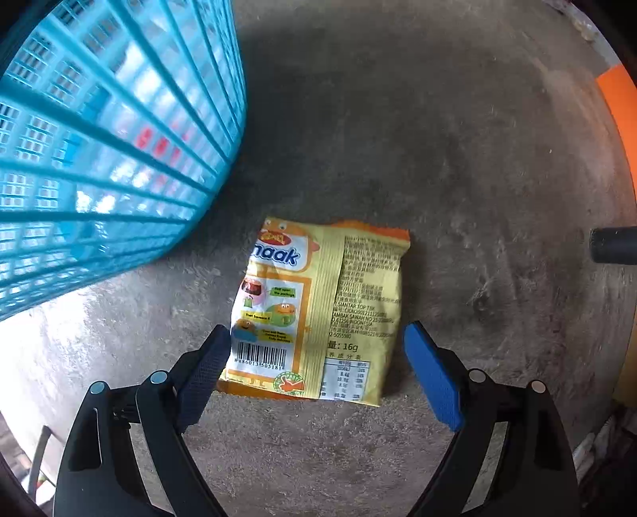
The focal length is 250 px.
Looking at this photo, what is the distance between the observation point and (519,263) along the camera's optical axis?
0.133m

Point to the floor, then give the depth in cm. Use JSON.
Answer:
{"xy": [438, 160], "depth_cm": 12.9}

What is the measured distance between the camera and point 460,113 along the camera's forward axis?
12.7 centimetres

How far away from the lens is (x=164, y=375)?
0.067 meters

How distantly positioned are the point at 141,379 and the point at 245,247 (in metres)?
0.137

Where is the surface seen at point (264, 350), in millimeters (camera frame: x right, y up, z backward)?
(-26, -45, -117)

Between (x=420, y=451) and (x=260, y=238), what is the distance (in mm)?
199

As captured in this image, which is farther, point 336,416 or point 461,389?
point 336,416

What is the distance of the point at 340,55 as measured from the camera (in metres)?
0.125

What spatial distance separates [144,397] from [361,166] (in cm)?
14.7

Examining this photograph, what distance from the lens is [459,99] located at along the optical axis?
0.414 feet

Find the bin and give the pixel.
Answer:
[111, 139]

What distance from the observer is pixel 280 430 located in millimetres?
137

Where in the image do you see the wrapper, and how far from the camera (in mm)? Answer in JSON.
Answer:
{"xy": [318, 310], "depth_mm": 117}

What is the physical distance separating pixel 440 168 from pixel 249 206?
0.385ft

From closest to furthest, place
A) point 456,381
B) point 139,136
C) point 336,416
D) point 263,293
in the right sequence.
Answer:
1. point 139,136
2. point 456,381
3. point 263,293
4. point 336,416

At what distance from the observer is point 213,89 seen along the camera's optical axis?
0.213 feet

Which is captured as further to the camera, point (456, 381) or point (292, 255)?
point (292, 255)

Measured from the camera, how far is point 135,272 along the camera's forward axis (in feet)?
0.431

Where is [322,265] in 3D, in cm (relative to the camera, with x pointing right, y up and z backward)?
(0.3, -0.2, -11.8)
